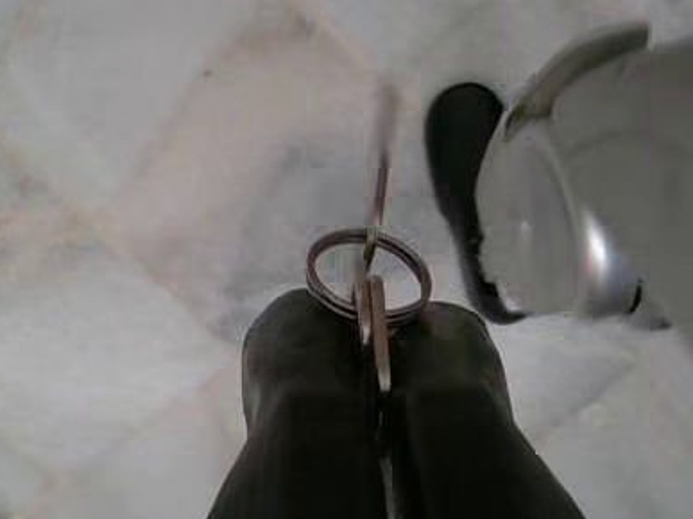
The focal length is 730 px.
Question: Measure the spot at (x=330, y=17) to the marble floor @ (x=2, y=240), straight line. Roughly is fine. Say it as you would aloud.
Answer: thirty-three centimetres

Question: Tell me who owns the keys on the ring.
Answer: I can't tell who owns them from a photo.

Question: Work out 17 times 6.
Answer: It's 102.

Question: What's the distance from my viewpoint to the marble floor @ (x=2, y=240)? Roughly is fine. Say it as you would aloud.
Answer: sixty centimetres

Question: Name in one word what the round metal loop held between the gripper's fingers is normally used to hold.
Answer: Keys

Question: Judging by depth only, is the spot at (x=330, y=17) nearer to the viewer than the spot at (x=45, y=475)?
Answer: yes

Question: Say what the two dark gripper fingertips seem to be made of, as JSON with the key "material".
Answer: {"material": "rubber"}

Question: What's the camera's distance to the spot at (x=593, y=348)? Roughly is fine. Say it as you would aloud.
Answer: sixty centimetres

